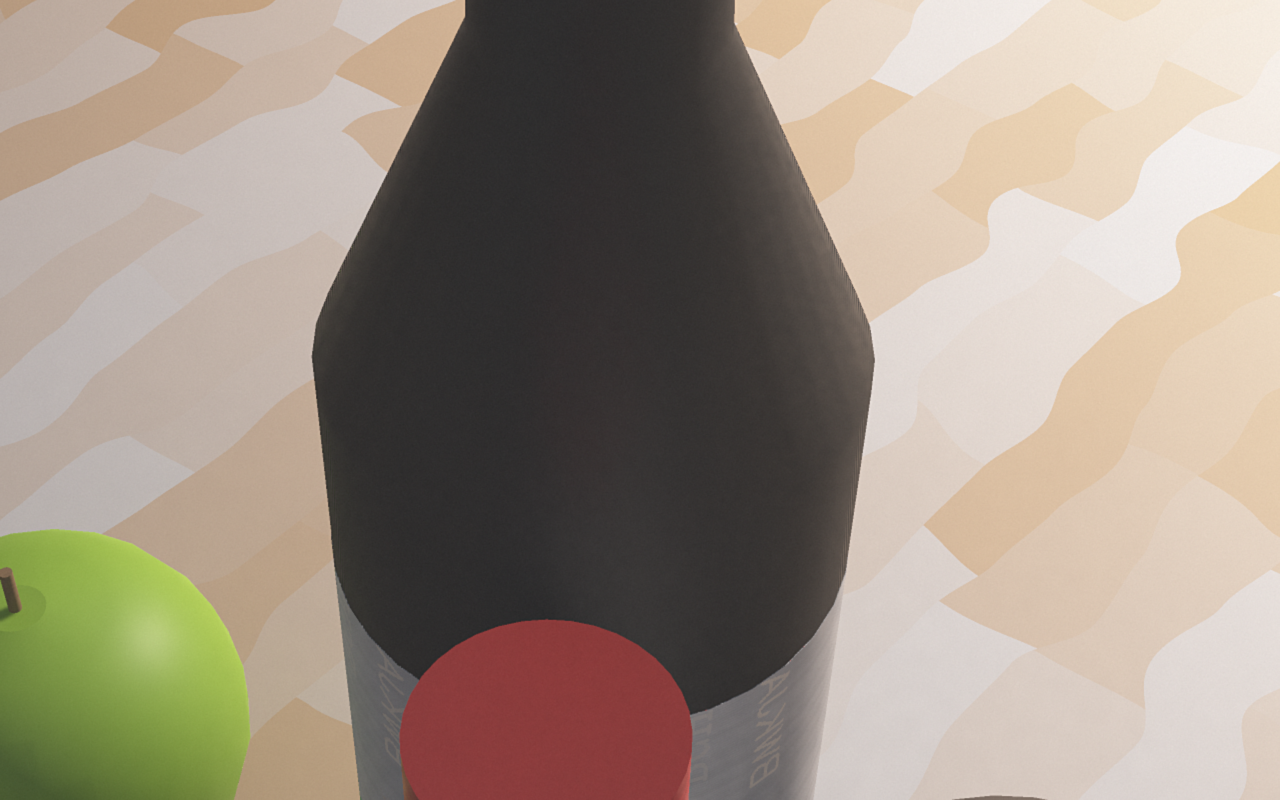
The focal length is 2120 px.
true distance the point at <475, 485> to the point at <864, 419>	5.5 centimetres
farthest of the point at <394, 556> and the point at <906, 222>	The point at <906, 222>
nearer of the point at <62, 749> and the point at <864, 419>	The point at <864, 419>
the point at <596, 795> distance from lens	21.2 centimetres
less depth (the point at <475, 485> vs the point at <858, 673>)	The point at <475, 485>
